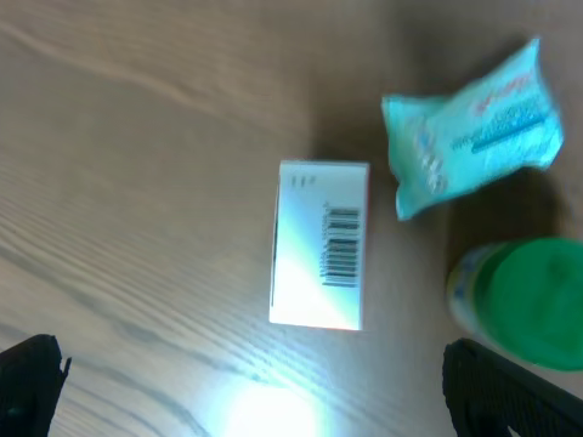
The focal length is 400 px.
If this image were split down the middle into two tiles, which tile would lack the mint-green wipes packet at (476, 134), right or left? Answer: left
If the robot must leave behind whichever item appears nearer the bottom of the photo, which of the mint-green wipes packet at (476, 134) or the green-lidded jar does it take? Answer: the mint-green wipes packet
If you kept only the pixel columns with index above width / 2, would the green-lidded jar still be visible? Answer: yes
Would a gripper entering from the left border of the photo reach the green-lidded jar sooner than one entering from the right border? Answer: no
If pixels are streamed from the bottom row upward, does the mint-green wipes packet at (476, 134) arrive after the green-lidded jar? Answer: yes
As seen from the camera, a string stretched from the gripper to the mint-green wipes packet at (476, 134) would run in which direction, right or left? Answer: right
